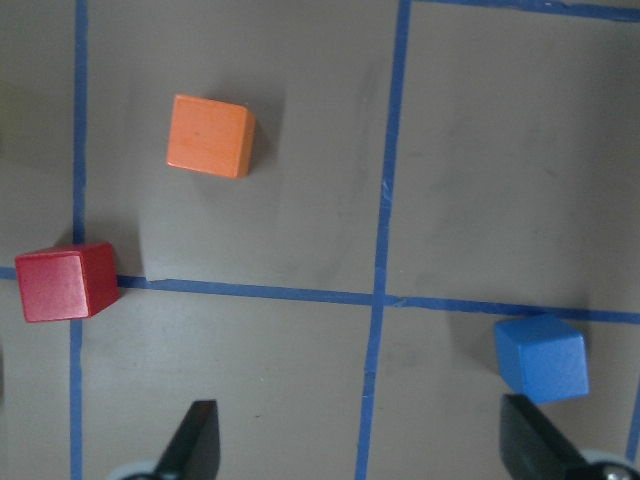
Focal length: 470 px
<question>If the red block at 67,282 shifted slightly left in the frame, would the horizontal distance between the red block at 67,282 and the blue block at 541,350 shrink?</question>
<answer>no</answer>
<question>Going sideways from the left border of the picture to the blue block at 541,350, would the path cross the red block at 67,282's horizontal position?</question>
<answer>yes</answer>
